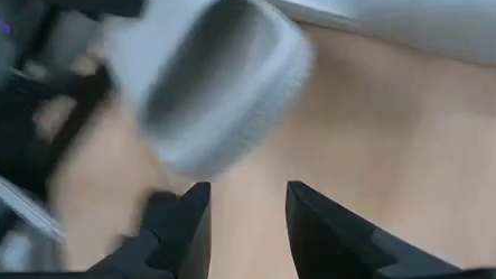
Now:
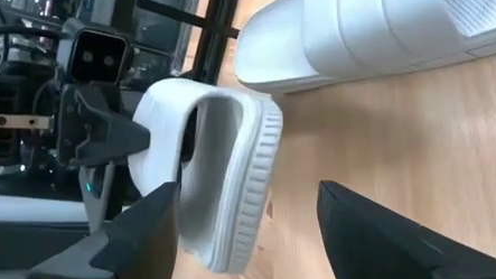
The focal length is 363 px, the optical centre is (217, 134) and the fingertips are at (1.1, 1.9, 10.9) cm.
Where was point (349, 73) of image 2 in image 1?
[383, 30]
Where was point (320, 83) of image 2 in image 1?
[337, 25]
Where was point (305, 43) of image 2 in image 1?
out of view
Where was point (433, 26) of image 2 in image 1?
out of view
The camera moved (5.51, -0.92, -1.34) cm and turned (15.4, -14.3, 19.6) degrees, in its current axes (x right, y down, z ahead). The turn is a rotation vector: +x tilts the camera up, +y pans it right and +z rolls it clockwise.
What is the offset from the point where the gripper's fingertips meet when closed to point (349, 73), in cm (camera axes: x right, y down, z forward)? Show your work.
Same point in image 1: (383, 30)
Lens distortion: small
Corrected for the turn = (383, 30) rotated by (-15.4, 14.3, -19.6) degrees = (457, 52)
Parallax in x = 457 - 349 = 108 px
Pixels from centre = 457 - 217 = 240 px
Depth = (focal length * move right - pixels from centre * move ahead) / parallax = (363 * 5.51 - 240 * (-1.34)) / 108 = (2000.13 - (-321.6)) / 108 = 2321.73 / 108 = 21.5 cm
Right of the camera = (x - centre x) * depth / focal length = (349 - 217) * 21.5 / 363 = 7.8 cm
Down from the camera = (y - centre y) * depth / focal length = (73 - 134) * 21.5 / 363 = -3.6 cm
Offset = (right, down, depth) - fingertips = (7.8, -3.6, 21.5) - (1.1, 1.9, 10.9) = (6.7, -5.5, 10.6) cm
Would closing now pinch that exact spot? no
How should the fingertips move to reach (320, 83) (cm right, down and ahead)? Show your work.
Same point in image 1: (337, 25)
Lens distortion: small
Corrected for the turn = (337, 25) rotated by (-15.4, 14.3, -19.6) degrees = (405, 67)
Parallax in x = 405 - 320 = 85 px
Pixels from centre = 405 - 217 = 188 px
Depth = (focal length * move right - pixels from centre * move ahead) / parallax = (363 * 5.51 - 188 * (-1.34)) / 85 = (2000.13 - (-251.92)) / 85 = 2252.05 / 85 = 26.5 cm
Right of the camera = (x - centre x) * depth / focal length = (320 - 217) * 26.5 / 363 = 7.5 cm
Down from the camera = (y - centre y) * depth / focal length = (83 - 134) * 26.5 / 363 = -3.7 cm
Offset = (right, down, depth) - fingertips = (7.5, -3.7, 26.5) - (1.1, 1.9, 10.9) = (6.4, -5.6, 15.6) cm
Would closing now pinch that exact spot? no
